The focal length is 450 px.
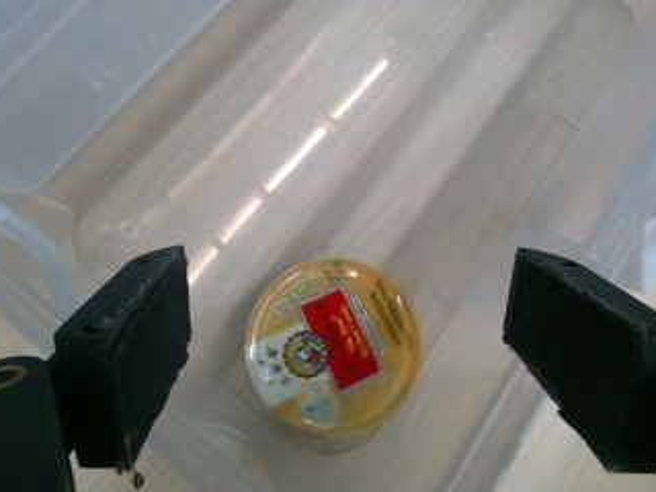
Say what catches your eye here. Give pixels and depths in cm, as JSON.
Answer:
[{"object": "jar", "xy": [333, 349], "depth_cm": 17.8}]

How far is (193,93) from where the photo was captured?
0.772ft

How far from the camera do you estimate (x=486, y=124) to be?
0.241 m

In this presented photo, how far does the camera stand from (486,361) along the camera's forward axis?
0.207m

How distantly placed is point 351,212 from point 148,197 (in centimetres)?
10.1

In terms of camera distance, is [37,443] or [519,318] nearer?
[37,443]

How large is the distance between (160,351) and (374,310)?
0.371 ft

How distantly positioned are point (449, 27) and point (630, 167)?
0.405 feet

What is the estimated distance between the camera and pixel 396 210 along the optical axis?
0.225 m

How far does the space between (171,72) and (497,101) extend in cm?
17.8

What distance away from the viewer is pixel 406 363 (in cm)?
17.9

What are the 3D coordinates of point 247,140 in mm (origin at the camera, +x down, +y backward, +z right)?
(-55, -230, -42)

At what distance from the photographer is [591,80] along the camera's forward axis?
0.253 m

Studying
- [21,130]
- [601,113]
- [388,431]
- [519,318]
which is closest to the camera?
[519,318]

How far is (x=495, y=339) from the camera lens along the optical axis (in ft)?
0.690

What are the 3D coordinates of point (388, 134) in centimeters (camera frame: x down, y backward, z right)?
(-5.9, -23.6, 3.2)

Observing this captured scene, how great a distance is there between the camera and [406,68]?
0.811 ft

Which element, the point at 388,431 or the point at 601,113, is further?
the point at 601,113
